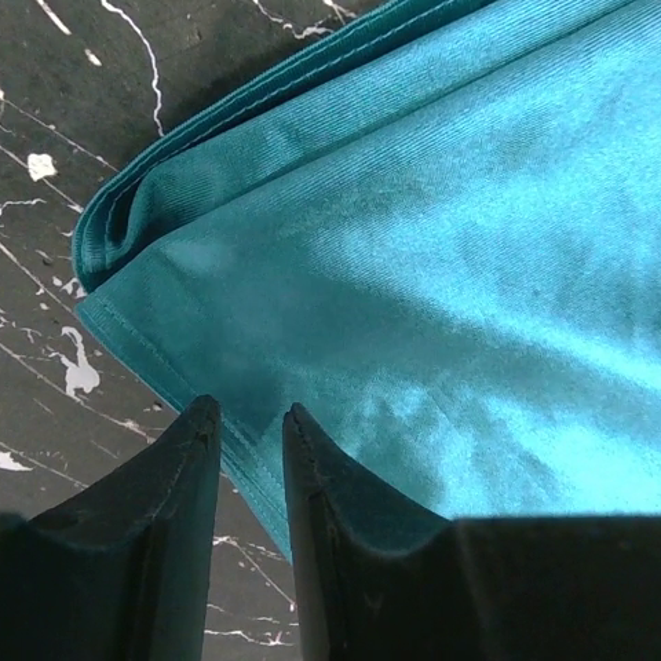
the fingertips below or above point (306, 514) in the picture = above
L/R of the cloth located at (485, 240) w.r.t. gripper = right
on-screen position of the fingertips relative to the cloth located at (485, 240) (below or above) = below
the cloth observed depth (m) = 0.14
